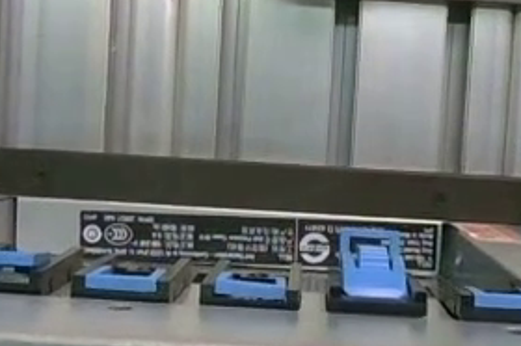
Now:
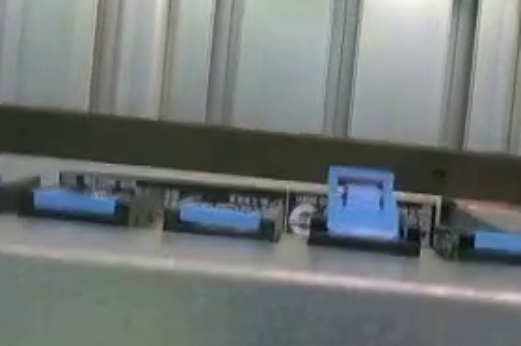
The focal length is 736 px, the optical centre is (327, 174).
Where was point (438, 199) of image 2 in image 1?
[439, 223]
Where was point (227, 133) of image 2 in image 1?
[238, 166]
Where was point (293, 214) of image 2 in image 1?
[302, 242]
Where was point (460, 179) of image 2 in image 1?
[460, 202]
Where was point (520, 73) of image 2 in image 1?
[512, 97]
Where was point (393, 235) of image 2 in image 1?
[402, 294]
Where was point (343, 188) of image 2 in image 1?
[355, 252]
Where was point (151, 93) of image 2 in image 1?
[163, 123]
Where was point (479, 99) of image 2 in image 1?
[474, 124]
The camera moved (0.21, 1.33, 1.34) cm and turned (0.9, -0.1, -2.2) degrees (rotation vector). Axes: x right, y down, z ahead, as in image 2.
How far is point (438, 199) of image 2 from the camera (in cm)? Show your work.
Match in image 1: (439, 223)
Lens distortion: small
With the camera's turn undone = (439, 223) rotated by (-0.9, 0.1, 2.2) degrees = (438, 239)
Parallax in y = 239 - 199 = 40 px
Pixels from centre = 239 - 174 = 65 px
Depth = (focal length * move down - pixels from centre * move ahead) / parallax = (736 * 1.33 - 65 * 1.34) / 40 = (978.88 - 87.1) / 40 = 891.78 / 40 = 22.3 cm
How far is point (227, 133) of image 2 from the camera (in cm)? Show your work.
Match in image 1: (238, 166)
Lens distortion: small
With the camera's turn undone = (238, 166) rotated by (-0.9, 0.1, 2.2) degrees = (239, 174)
Parallax in y = 174 - 133 = 41 px
Pixels from centre = 174 - 174 = 0 px
Depth = (focal length * move down - pixels from centre * move ahead) / parallax = (736 * 1.33 - 0 * 1.34) / 41 = (978.88 - 0) / 41 = 978.88 / 41 = 23.9 cm
